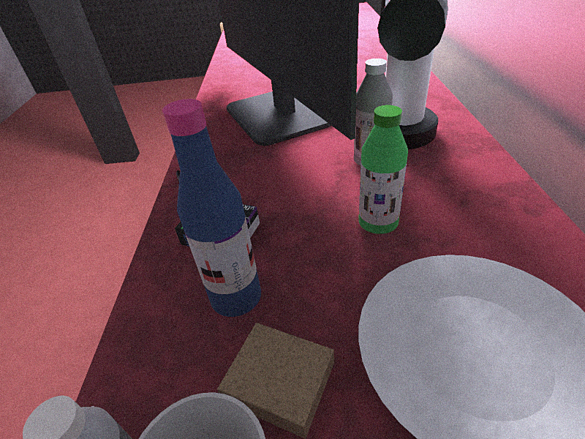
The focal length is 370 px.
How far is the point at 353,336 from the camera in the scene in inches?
15.11

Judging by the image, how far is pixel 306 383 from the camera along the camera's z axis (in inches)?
12.77

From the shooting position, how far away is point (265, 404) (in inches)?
12.32

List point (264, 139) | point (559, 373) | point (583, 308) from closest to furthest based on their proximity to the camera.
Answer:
point (559, 373), point (583, 308), point (264, 139)

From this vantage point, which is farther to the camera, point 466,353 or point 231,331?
point 231,331

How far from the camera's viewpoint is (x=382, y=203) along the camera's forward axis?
463 mm

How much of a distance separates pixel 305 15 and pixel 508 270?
42.9 centimetres

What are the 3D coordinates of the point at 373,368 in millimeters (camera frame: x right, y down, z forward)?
(73, 135, 339)

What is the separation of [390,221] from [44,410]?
0.394 metres

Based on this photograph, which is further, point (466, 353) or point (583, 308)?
point (583, 308)

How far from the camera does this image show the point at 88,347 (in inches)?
58.81

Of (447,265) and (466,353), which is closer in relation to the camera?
(466,353)

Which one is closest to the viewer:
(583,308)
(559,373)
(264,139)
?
(559,373)

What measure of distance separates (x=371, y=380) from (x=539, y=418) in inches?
5.37

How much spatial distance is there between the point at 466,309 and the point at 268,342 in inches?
8.28

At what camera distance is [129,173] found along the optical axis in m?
2.496

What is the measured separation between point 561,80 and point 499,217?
0.281 meters

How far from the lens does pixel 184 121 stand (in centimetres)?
28.1

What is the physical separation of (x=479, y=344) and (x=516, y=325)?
0.156 feet

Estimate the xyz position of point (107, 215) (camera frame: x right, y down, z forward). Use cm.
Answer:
(-106.9, -2.3, 215.6)

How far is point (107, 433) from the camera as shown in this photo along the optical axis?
0.818 ft

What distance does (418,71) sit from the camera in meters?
0.587

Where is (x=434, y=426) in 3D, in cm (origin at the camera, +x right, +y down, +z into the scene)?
(11.5, 16.7, 30.1)
